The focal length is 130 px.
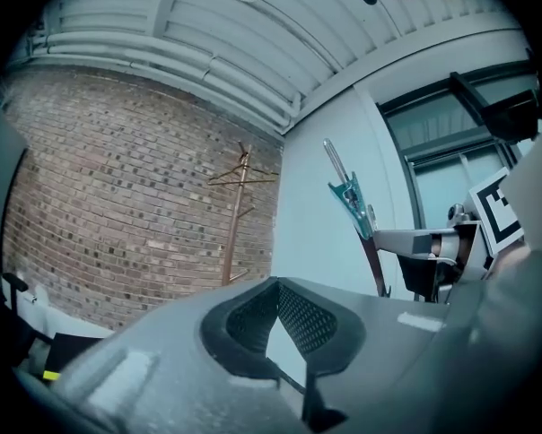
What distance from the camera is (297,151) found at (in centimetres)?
136.1

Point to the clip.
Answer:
[352, 206]

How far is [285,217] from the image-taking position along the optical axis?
1272 millimetres

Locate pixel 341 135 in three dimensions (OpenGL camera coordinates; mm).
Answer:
(577, 667, -932)

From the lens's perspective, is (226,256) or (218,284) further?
(218,284)

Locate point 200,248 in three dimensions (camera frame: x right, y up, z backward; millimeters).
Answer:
(-526, -240, -938)

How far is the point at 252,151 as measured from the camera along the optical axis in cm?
132.5

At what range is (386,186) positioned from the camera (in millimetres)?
617

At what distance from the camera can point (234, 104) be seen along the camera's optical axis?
1083 mm

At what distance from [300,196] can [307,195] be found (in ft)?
0.274

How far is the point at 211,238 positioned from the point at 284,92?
172.7cm

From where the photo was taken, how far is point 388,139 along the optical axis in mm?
620

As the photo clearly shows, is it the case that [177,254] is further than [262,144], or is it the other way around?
[262,144]

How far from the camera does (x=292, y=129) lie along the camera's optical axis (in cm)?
155.0

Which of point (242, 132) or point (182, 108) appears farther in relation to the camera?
point (242, 132)

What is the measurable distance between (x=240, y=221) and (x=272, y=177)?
1.972 ft

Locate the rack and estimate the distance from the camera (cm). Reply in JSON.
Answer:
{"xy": [237, 215], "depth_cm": 57.8}

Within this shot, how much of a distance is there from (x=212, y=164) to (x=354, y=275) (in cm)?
131.2

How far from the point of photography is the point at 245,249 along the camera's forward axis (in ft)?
3.772
